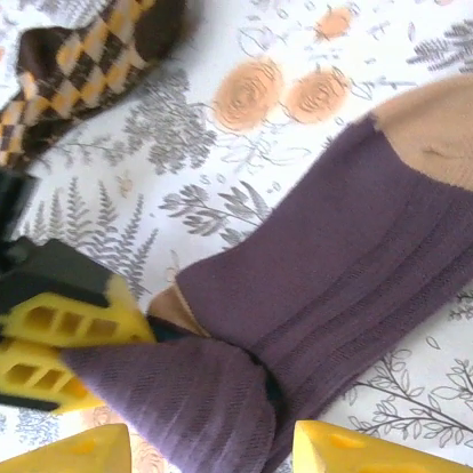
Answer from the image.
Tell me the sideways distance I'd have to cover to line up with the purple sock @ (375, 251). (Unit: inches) 2.5 right
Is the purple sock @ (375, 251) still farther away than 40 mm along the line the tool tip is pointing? Yes
